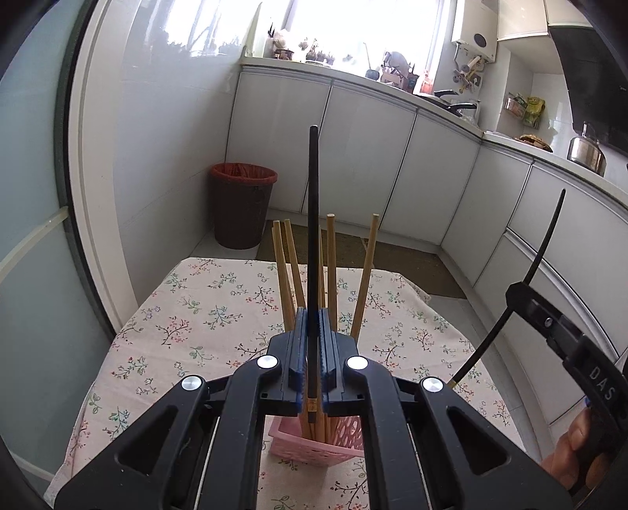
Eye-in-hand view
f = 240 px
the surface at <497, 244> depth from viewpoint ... 81.4 centimetres
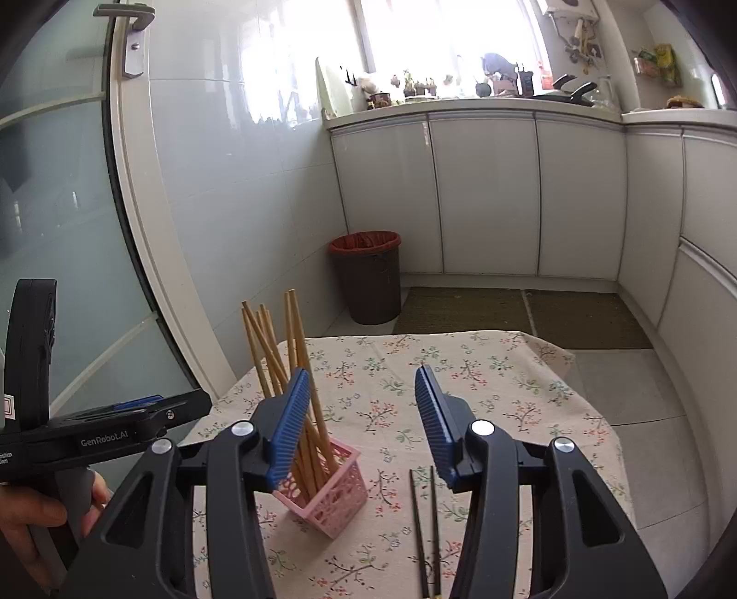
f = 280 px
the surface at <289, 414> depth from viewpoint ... 8.5 centimetres
